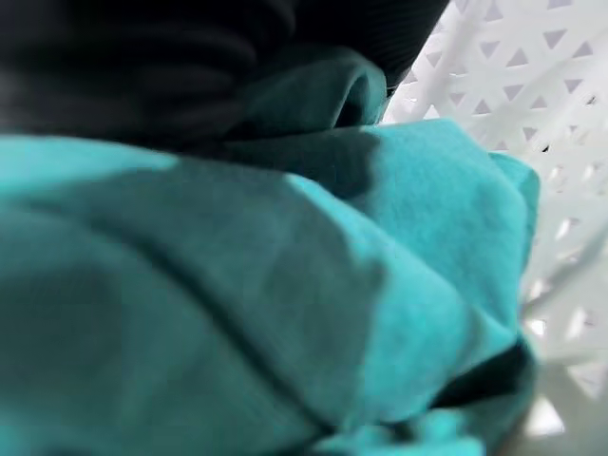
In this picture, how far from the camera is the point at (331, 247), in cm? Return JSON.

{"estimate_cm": 6.3}

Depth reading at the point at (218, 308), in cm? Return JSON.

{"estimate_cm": 5.3}

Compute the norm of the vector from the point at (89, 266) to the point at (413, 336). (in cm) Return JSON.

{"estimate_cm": 6.2}

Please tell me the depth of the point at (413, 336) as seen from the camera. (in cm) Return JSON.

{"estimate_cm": 6.3}

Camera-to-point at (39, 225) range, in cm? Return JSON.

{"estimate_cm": 4.9}

